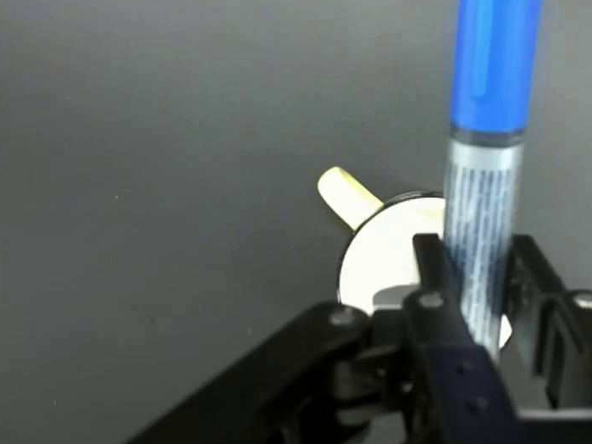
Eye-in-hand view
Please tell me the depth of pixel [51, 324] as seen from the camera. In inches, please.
16.9
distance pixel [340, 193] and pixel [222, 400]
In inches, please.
9.0
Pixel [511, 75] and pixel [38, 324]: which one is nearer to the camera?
pixel [511, 75]
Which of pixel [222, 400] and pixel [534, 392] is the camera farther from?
pixel [534, 392]
